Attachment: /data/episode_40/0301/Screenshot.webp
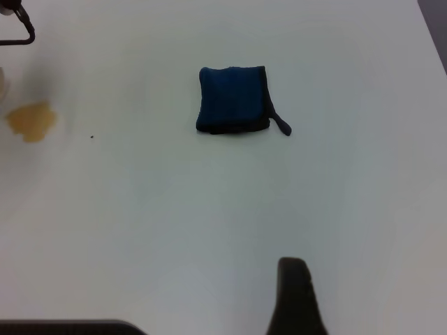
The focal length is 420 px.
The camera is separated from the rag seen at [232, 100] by 0.598 m.
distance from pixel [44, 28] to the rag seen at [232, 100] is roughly 0.350 m
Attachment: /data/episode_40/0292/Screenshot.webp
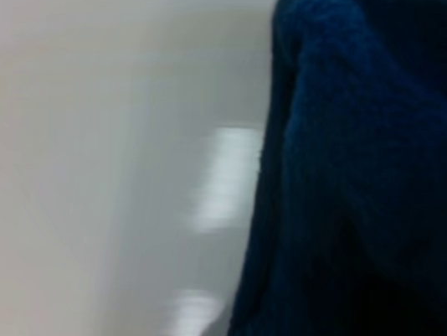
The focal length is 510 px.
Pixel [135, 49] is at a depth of 0.117 m.
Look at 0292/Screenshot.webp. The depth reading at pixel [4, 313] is 0.124 m.
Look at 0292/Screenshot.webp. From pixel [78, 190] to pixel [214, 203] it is 0.032 m.
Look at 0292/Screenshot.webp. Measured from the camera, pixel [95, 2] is 0.116 m away.
